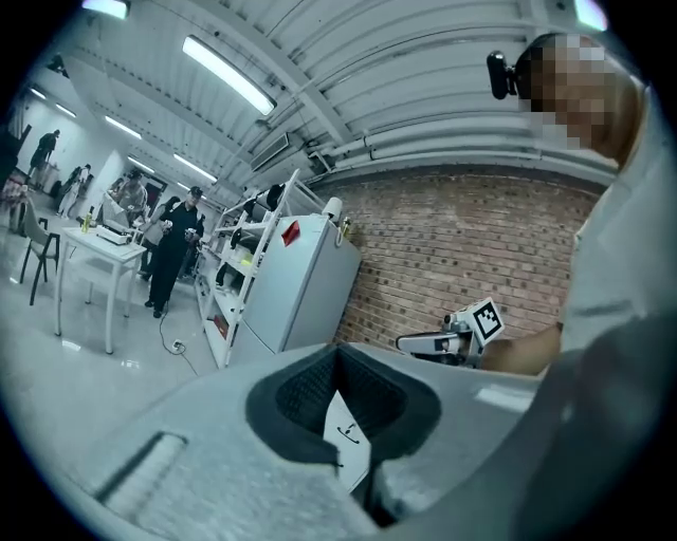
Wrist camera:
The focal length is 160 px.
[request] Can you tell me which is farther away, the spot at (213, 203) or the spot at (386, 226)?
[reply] The spot at (213, 203)
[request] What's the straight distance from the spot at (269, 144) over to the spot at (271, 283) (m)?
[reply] 2.51 m
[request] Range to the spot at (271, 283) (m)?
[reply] 0.99 m
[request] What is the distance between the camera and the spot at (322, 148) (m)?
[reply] 1.72 m
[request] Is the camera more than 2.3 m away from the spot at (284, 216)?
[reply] No
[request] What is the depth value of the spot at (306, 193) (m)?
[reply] 1.49 m
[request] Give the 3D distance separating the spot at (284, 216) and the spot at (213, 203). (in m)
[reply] 4.98 m
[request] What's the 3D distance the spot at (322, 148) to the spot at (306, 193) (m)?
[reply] 0.80 m
